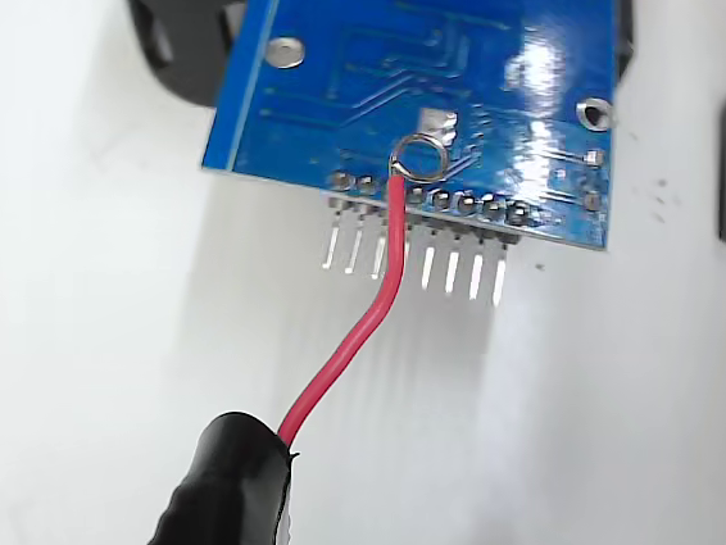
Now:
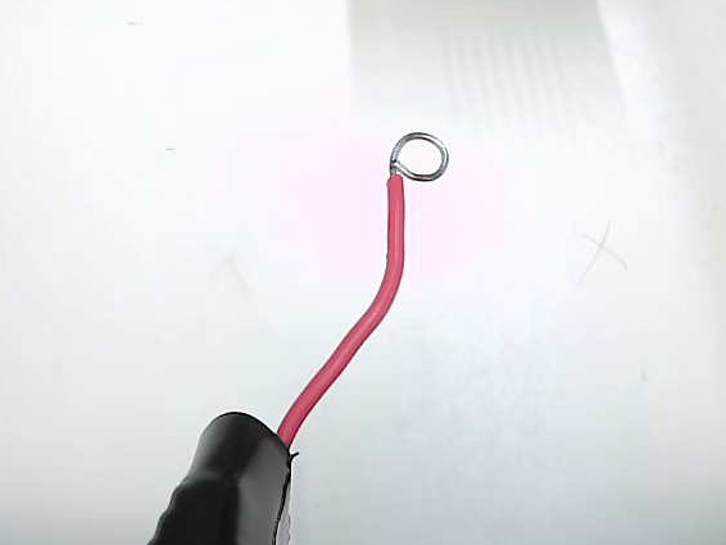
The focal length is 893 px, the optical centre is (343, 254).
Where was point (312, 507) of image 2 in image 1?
out of view
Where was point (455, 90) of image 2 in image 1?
[278, 381]
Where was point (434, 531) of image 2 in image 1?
out of view
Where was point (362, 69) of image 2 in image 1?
[185, 333]
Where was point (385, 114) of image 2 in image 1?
[194, 397]
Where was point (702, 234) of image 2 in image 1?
out of view
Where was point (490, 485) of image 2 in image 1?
out of view
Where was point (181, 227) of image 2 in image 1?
out of view
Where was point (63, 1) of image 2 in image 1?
out of view
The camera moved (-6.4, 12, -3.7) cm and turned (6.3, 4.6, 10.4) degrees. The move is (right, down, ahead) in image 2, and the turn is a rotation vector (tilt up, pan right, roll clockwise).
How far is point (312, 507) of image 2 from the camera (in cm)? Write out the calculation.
Match in image 1: out of view, so can't triangulate
Depth by eye: about 22.4 cm
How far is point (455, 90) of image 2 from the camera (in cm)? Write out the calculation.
Match in image 1: (278, 381)
Lens distortion: small
Corrected for the turn = (278, 381) rotated by (-6.3, -4.6, -10.4) degrees = (237, 501)
Disparity in y = 501 - 90 = 411 px
Pixels from centre = 501 - 254 = 247 px
Depth = (focal length * move down - pixels from centre * move ahead) / disparity = (893 * 12 - 247 * (-3.7)) / 411 = (10716 - (-913.9)) / 411 = 11629.9 / 411 = 28.3 cm
